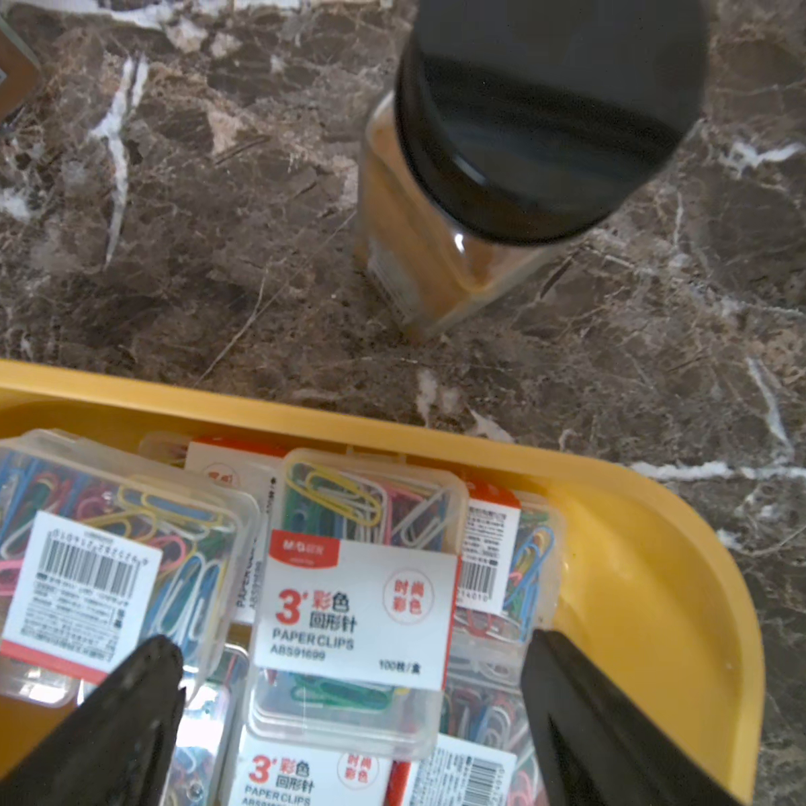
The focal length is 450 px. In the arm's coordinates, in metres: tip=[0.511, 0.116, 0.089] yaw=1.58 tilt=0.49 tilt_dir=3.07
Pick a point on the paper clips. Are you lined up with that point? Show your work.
Paper clips: at (100, 557)
Where the gripper would land: (353, 612)
Error right in the image ≈ -0.065 m
Error up in the image ≈ 0.014 m
Image right, in the arm's axes = (cos(yaw), sin(yaw)) = (cos(1.58), sin(1.58)) = (-0.009, 1.000)
Image up, in the arm's axes = (-sin(yaw), cos(yaw)) = (-1.000, -0.009)
Move = error right · image right + error up · image up = -0.065 · (-0.009, 1.000) + 0.014 · (-1.000, -0.009) = (-0.013, -0.065) m
New position = tip + move = (0.511, 0.116) + (-0.013, -0.065) = (0.498, 0.051) m
Distance to move = √((-0.013)² + (-0.065)²) = 0.066 m
Lined up (within 0.02 m)? 0.066 ≥ 0.02, so no
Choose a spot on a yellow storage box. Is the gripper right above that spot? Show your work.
Yellow storage box: at (653, 572)
Where the gripper would land: (353, 612)
Error right in the image ≈ 0.083 m
Error up in the image ≈ 0.007 m
Image right, in the arm's axes = (cos(yaw), sin(yaw)) = (cos(1.58), sin(1.58)) = (-0.009, 1.000)
Image up, in the arm's axes = (-sin(yaw), cos(yaw)) = (-1.000, -0.009)
Move = error right · image right + error up · image up = 0.083 · (-0.009, 1.000) + 0.007 · (-1.000, -0.009) = (-0.008, 0.083) m
New position = tip + move = (0.511, 0.116) + (-0.008, 0.083) = (0.503, 0.199) m
Distance to move = √((-0.008)² + 0.083²) = 0.083 m
Lined up (within 0.02 m)? 0.083 ≥ 0.02, so no
